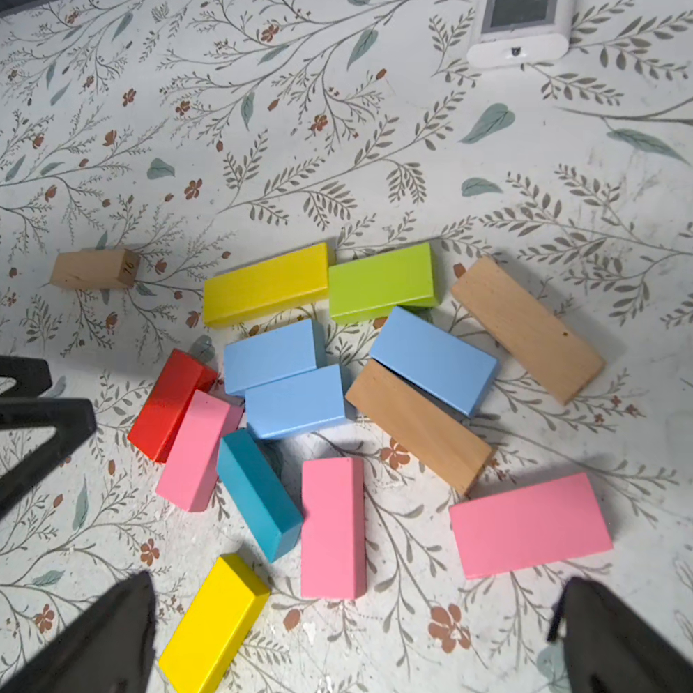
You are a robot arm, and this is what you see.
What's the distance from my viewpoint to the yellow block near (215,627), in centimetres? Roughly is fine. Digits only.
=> 24
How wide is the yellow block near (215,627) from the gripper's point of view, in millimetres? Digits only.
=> 33
